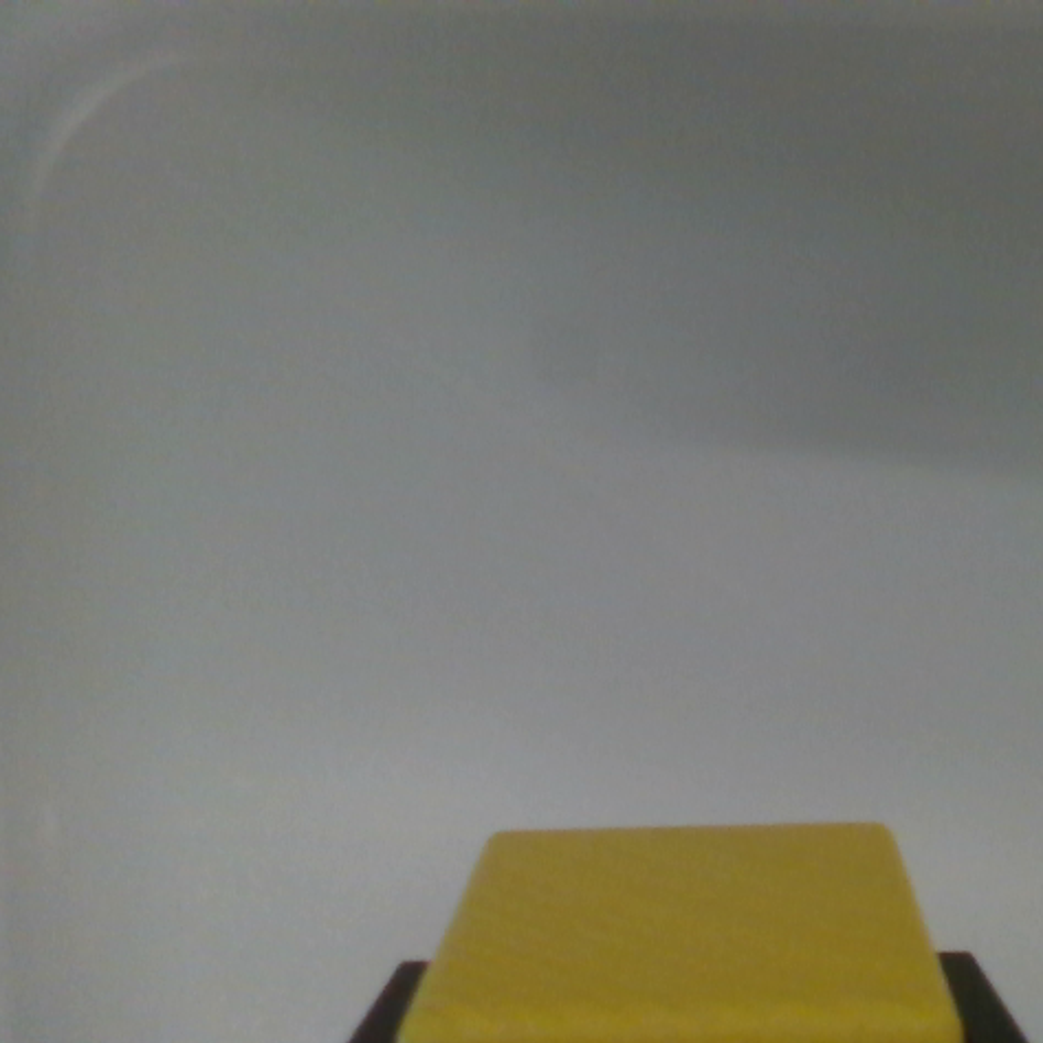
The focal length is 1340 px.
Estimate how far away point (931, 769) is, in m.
0.29
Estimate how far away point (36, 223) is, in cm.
27.6
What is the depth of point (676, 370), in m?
0.28
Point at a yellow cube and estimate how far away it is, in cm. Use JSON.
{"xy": [758, 940], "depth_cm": 12.1}
